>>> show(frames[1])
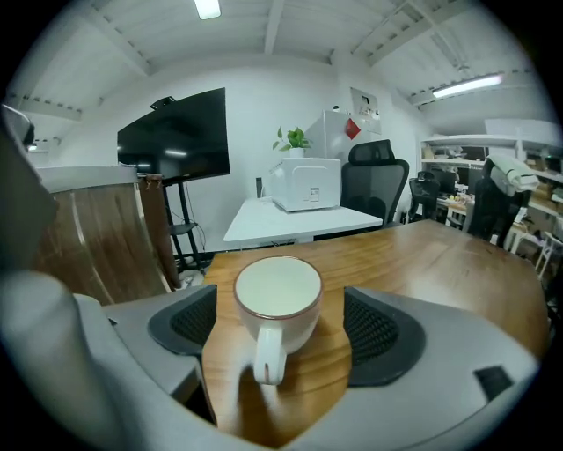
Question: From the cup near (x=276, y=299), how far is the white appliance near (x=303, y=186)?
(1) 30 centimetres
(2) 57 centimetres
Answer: (2)

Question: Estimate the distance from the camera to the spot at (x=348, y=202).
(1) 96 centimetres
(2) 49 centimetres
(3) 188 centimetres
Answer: (1)

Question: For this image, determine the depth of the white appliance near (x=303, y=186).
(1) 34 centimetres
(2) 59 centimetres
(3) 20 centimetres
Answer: (2)

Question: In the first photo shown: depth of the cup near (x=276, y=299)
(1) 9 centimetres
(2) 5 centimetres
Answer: (1)

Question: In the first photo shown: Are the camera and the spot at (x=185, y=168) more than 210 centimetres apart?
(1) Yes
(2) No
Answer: (2)

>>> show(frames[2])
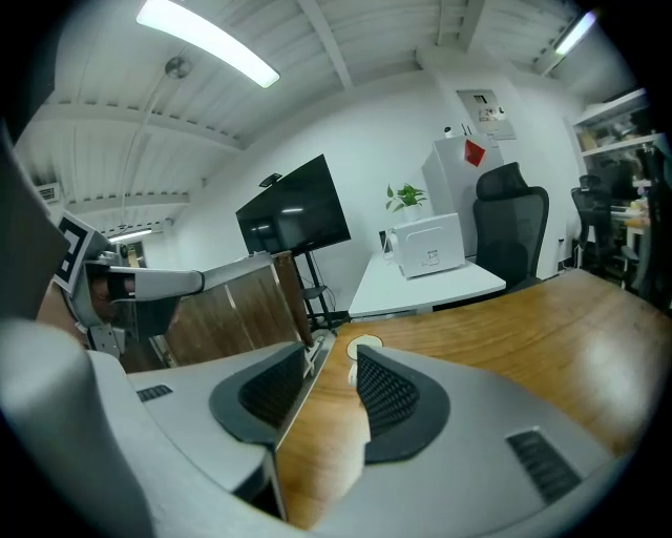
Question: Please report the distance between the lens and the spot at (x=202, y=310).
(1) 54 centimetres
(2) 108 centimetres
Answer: (1)

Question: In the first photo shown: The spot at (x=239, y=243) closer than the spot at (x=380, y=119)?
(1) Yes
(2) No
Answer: (1)

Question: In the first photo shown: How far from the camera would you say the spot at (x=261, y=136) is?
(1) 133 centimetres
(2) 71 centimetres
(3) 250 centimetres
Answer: (1)

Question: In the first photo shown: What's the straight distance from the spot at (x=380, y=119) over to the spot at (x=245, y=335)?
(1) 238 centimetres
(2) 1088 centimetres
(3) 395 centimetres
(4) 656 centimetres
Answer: (1)

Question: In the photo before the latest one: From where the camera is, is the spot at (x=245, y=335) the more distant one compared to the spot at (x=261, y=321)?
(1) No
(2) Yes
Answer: (2)

